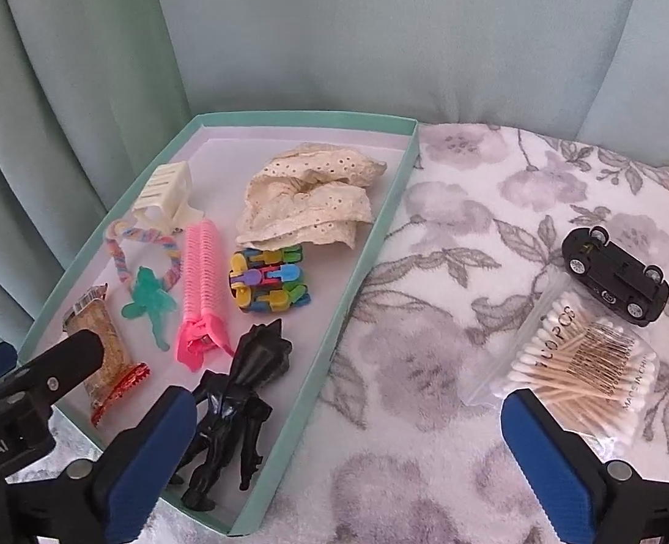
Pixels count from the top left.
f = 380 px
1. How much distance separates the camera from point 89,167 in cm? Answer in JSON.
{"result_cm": 29.6}
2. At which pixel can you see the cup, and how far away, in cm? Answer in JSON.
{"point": null, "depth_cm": null}
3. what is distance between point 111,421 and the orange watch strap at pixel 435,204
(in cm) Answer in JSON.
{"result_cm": null}
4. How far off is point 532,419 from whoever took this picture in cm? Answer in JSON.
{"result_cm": 8.3}
